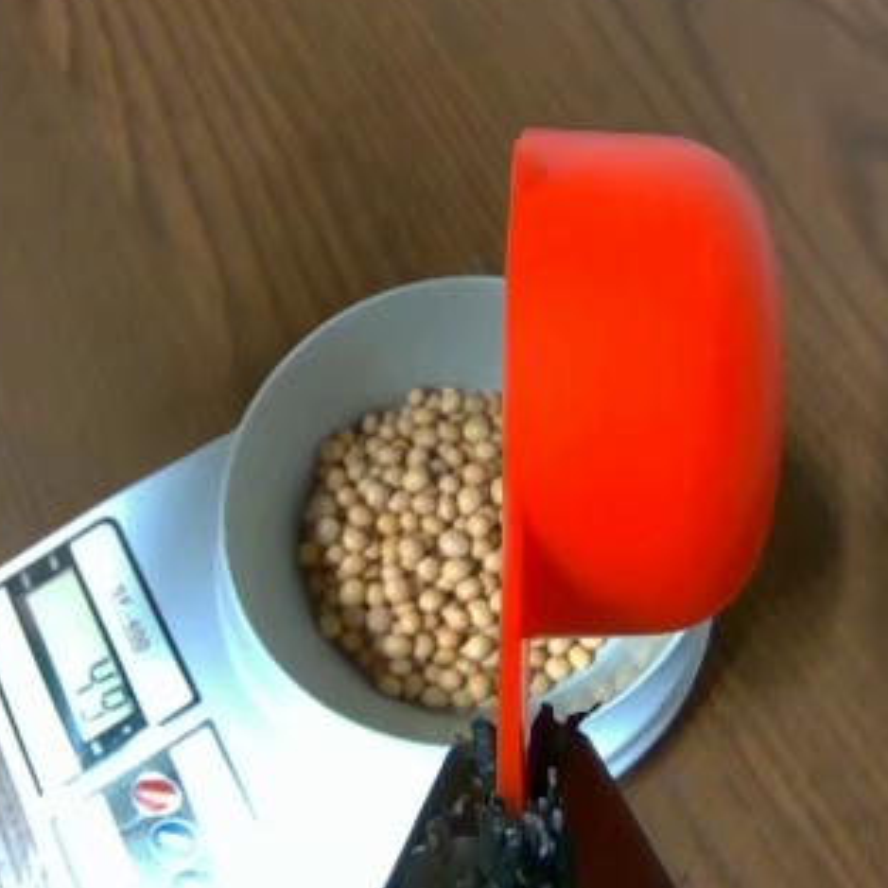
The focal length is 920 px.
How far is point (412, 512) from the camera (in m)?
0.249
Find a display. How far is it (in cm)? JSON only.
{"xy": [95, 690], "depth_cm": 27.5}
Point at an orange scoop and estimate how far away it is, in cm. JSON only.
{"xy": [645, 293], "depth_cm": 9.1}
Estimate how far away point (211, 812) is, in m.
0.260
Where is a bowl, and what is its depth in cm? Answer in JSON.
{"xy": [418, 339], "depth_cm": 25.0}
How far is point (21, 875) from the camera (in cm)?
27.5
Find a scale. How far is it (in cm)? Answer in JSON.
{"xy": [222, 804], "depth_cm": 26.0}
